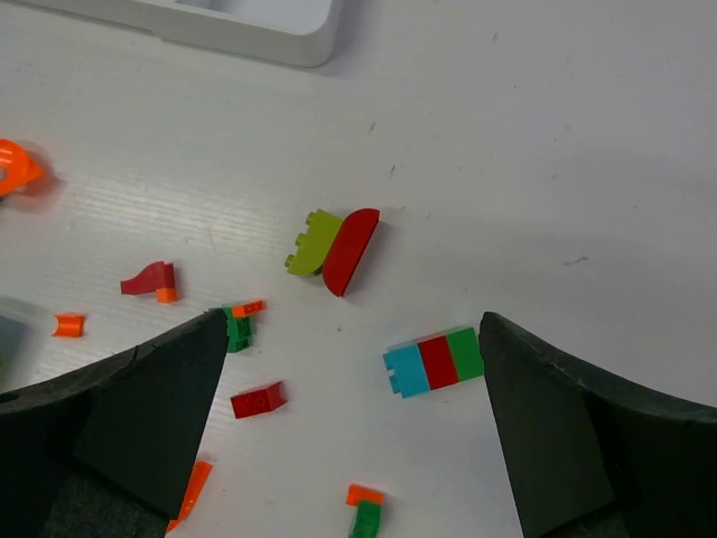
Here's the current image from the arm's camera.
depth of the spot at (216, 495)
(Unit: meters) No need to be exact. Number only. 0.31
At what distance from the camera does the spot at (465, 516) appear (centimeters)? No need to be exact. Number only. 31
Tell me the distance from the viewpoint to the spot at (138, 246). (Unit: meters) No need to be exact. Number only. 0.32
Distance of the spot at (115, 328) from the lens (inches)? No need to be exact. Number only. 12
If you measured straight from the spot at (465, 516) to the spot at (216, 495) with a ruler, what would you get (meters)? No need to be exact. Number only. 0.17
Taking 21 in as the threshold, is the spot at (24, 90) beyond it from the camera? no
